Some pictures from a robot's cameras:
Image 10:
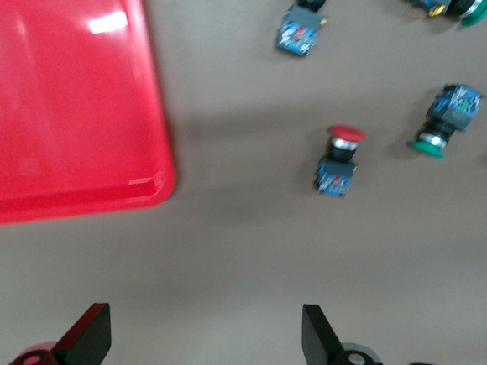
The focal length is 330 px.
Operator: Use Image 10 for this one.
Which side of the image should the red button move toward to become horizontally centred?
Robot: left
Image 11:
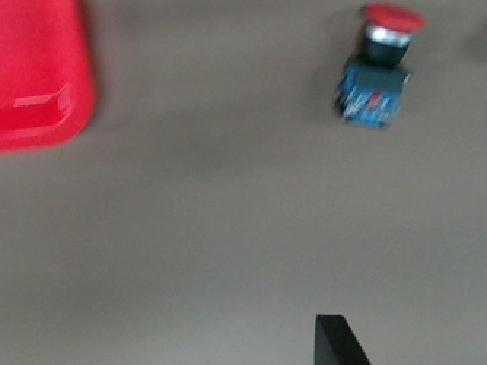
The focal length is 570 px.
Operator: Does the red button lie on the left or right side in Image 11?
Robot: right
